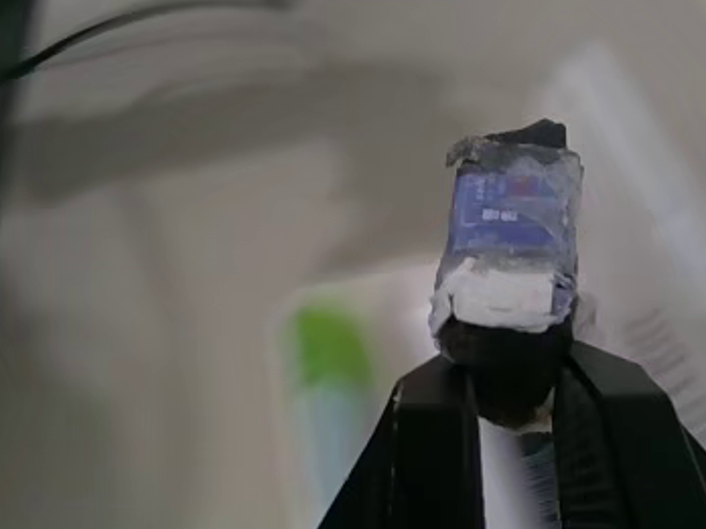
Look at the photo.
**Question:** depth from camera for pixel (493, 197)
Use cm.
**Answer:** about 9.7 centimeters

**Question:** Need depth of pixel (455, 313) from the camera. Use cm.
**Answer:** about 9.1 centimeters

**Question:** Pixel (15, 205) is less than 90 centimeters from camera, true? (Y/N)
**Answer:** Y

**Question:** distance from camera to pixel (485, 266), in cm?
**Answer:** about 9.1 centimeters

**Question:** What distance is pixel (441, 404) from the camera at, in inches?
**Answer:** about 3.0 inches

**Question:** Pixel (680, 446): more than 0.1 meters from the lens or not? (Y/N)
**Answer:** N

